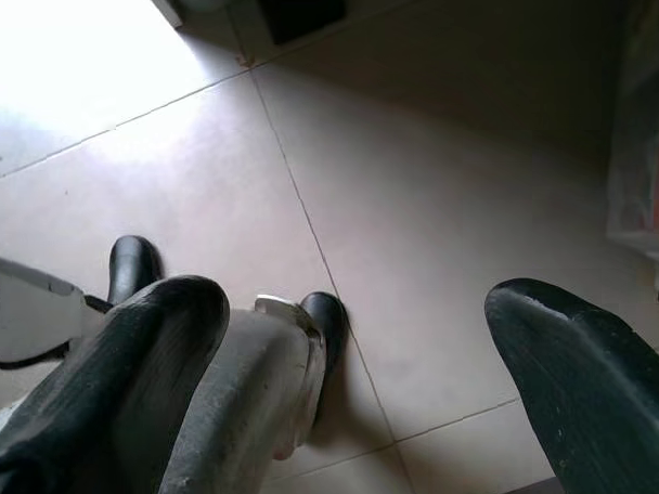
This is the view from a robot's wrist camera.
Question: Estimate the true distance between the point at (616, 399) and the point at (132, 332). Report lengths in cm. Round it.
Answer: 7 centimetres

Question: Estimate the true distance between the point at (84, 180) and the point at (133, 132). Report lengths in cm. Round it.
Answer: 11 centimetres

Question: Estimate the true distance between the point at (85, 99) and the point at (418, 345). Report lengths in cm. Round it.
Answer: 63 centimetres

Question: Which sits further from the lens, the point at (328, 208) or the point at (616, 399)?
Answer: the point at (328, 208)

